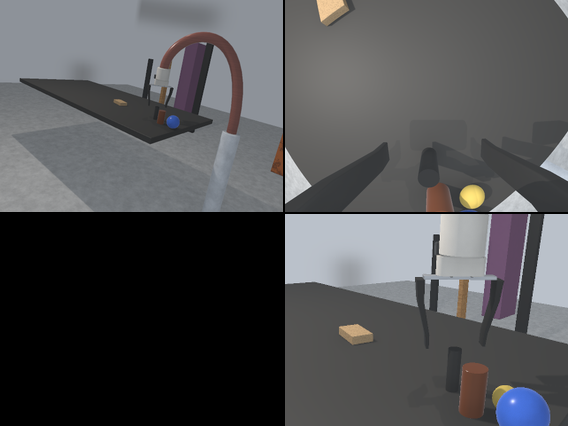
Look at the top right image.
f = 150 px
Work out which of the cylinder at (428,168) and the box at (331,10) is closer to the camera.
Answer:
The cylinder
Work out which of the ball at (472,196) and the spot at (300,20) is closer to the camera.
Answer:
The ball at (472,196)
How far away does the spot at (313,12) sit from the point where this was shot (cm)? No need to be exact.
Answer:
22 cm
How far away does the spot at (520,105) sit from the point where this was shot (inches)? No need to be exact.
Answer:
8 in
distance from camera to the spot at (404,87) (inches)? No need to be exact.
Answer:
9 in
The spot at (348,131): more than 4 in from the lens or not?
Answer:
Yes
